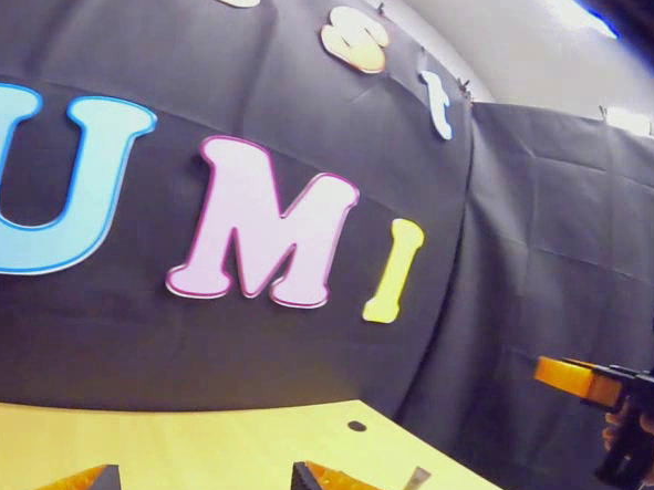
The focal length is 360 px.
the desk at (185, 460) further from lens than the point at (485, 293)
nope

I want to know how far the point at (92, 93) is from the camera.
Somewhere near 40.9 cm.

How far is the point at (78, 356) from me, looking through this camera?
Roughly 45.8 cm.

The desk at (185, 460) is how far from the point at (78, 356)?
~28.7 cm

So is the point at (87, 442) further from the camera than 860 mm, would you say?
nope

